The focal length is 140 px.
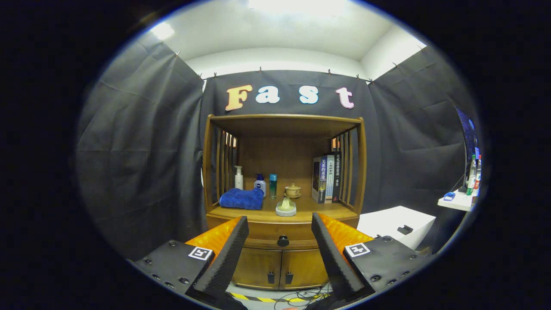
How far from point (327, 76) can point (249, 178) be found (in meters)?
1.278

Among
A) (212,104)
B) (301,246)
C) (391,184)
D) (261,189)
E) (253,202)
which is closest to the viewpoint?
(301,246)

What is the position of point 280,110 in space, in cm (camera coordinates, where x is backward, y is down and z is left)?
(-111.7, -45.3, -1.2)

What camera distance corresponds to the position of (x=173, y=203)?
0.830m

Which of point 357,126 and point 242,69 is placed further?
point 242,69

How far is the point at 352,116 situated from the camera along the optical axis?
1061mm

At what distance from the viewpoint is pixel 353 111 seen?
41.82 inches

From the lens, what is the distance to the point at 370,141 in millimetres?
1063

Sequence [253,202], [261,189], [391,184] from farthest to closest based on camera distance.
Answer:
[391,184] > [261,189] > [253,202]

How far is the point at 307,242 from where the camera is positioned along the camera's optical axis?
16.38 inches

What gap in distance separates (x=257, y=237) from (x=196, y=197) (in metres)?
0.999

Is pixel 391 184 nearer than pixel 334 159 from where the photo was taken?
No

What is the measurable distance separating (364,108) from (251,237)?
1417mm

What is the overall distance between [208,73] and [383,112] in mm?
2200

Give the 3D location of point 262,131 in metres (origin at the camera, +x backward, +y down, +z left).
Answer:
(-0.662, -0.140, 0.083)

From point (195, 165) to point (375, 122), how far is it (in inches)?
70.92

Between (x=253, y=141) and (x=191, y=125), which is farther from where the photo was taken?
(x=191, y=125)

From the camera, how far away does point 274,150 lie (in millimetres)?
825

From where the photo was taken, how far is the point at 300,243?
0.413m

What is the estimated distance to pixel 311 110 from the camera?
109.1 centimetres

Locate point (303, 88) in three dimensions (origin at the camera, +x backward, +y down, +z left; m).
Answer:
(-1.103, -0.715, -0.220)

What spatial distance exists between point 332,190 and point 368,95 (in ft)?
3.921

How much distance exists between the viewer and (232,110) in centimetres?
116.3
